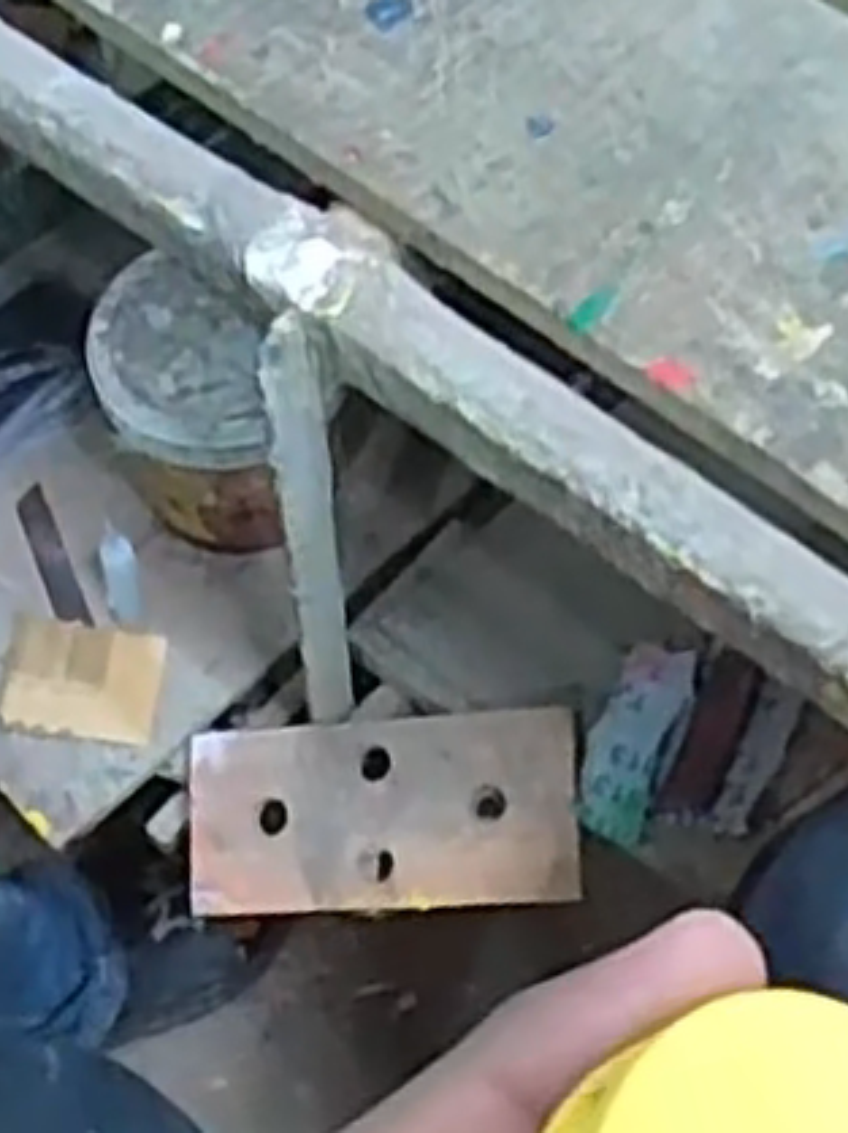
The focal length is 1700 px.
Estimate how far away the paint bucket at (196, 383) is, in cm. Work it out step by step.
Opposite edges: (168, 254), (192, 544)
Actual size: about 14.9 cm
Size in the image = sqrt((192 - 168)^2 + (544 - 254)^2) = 291 px
Distance from the camera = focal length * actual size / size in the image = 1700 * 14.9 / 291 = 87.0 cm
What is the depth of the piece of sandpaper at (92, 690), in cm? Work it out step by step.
Opposite edges: (2, 671), (162, 691)
Actual size: about 8.3 cm
Size in the image = sqrt((162 - 2)^2 + (691 - 671)^2) = 161 px
Distance from the camera = focal length * actual size / size in the image = 1700 * 8.3 / 161 = 87.6 cm
